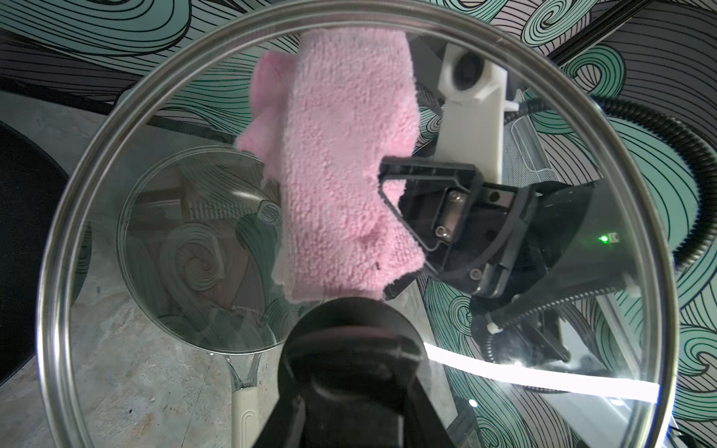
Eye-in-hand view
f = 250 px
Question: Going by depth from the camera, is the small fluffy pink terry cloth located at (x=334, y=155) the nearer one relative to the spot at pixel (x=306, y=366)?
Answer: no

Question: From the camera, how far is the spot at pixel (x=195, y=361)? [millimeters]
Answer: 364

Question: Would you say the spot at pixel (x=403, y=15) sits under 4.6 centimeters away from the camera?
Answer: no

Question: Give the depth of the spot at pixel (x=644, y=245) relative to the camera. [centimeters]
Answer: 11.6

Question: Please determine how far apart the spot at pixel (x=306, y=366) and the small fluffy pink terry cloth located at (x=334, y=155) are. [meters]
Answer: 0.077

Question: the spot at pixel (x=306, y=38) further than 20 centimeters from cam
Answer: no

